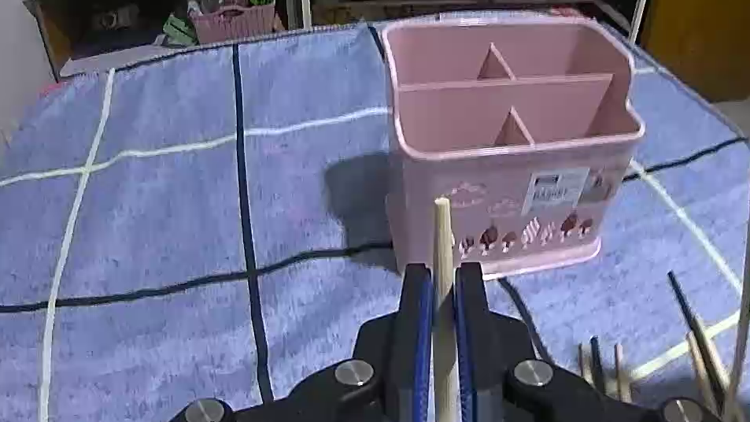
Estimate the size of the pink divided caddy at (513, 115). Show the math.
Real size ~ 16.9 cm
Edges: (511, 20), (518, 273)
Size in pixels = sqrt((518 - 511)**2 + (273 - 20)**2) = 253 px
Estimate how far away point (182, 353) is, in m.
0.24
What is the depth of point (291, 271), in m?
0.30
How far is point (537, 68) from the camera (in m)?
0.33
